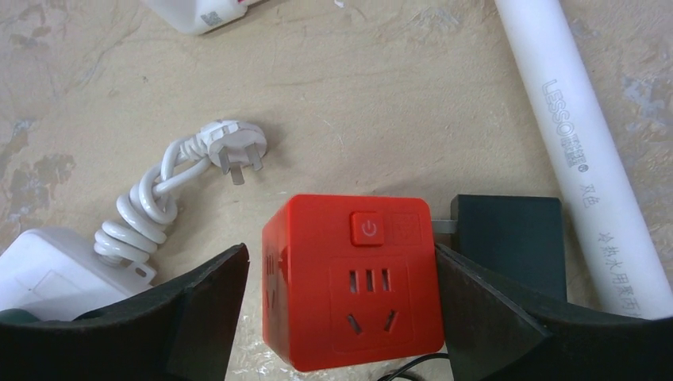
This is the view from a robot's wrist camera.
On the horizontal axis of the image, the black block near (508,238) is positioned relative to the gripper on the right.
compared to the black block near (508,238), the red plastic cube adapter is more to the left in this shot.
